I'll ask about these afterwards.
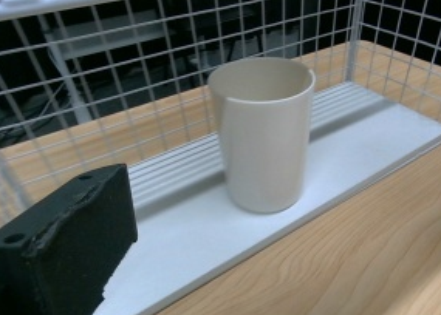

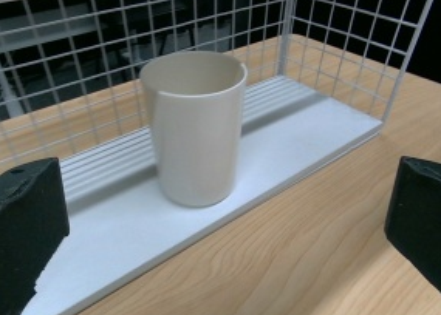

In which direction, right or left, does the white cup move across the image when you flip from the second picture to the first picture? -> Right.
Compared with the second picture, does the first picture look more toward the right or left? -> Left.
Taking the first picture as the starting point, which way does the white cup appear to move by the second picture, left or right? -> Left.
